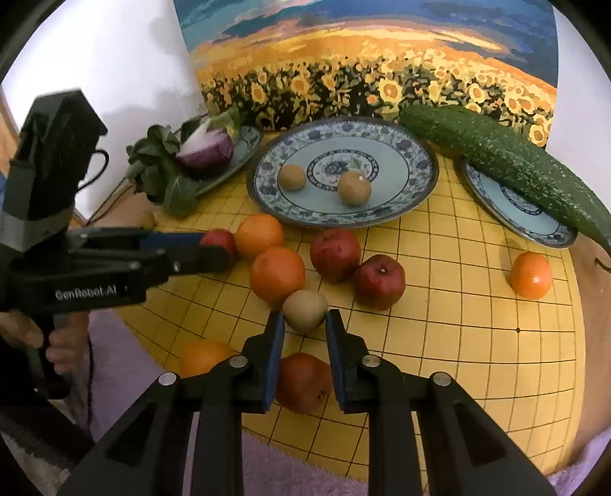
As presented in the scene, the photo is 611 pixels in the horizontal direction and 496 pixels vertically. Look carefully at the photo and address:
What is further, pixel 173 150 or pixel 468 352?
pixel 173 150

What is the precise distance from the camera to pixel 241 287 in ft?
0.536

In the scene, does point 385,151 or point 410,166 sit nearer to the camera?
point 410,166

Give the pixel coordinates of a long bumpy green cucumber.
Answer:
(508, 164)

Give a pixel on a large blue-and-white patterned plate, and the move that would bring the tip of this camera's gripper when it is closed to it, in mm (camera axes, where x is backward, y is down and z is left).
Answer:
[416,194], offset (-30, -82, -82)

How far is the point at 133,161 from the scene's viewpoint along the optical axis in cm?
20.3

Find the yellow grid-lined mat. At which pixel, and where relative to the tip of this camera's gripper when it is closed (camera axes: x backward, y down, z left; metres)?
[477, 305], offset (0.011, -0.005, -0.108)

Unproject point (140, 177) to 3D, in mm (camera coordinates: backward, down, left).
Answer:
(-205, -87, 187)

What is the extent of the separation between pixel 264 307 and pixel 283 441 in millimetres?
87

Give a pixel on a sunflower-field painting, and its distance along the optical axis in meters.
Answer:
[362, 65], 0.191 meters

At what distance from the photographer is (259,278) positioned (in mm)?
130

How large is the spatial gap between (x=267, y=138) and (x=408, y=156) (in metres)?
0.186

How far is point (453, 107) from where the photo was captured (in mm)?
173

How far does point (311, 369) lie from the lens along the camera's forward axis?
0.098 meters

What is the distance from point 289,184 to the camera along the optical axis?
0.628ft

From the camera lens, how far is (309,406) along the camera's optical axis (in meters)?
0.094

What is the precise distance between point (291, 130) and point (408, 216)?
16.8 cm

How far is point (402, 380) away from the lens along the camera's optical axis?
0.213 ft

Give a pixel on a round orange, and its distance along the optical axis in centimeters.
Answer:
(277, 275), 12.8 centimeters

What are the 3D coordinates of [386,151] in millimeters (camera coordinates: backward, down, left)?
(-210, -105, -81)

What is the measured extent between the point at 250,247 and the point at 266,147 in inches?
5.39

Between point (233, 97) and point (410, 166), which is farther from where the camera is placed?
point (233, 97)

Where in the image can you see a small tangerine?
(531, 275)
